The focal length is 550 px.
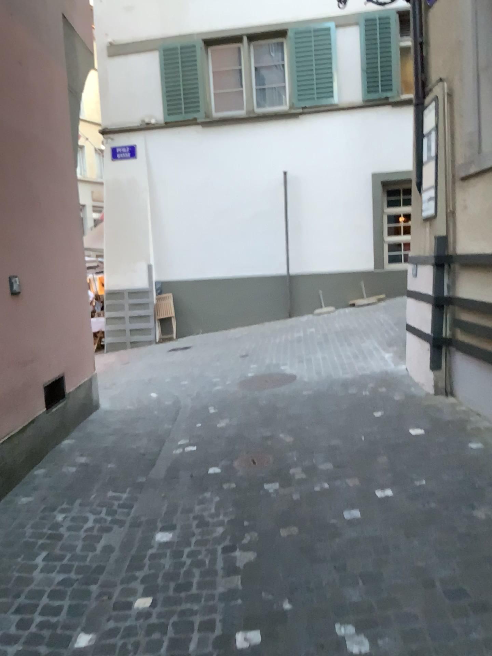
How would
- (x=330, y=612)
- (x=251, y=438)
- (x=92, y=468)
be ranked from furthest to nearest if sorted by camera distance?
(x=251, y=438) → (x=92, y=468) → (x=330, y=612)

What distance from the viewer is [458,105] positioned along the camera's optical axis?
14.3ft

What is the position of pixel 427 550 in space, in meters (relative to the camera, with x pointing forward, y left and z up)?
(2.63, -0.87, -1.10)

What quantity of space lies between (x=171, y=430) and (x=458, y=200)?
312 centimetres

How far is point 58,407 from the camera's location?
14.8 ft

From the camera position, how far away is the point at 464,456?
3.65 metres

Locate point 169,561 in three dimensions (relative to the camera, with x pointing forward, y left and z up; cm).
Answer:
(277, 38, -121)

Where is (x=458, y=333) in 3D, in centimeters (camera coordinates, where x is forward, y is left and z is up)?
(466, -181, -10)

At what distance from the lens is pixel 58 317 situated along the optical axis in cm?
461

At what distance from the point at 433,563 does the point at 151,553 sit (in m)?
1.39

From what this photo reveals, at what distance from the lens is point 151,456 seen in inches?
167

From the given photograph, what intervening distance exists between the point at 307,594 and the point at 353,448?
1.72 m

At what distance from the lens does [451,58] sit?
438 cm

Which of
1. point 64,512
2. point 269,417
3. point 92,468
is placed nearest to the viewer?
point 64,512

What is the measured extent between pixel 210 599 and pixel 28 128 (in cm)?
347

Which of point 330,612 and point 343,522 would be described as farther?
point 343,522

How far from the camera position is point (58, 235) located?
4.83 metres

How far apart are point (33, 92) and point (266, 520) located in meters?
3.62

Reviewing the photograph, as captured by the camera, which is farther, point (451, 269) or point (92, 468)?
point (451, 269)

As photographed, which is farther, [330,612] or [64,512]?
[64,512]

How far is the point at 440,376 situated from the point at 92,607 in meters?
3.61

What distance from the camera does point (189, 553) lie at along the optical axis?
9.27 ft

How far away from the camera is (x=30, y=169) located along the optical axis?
412 centimetres
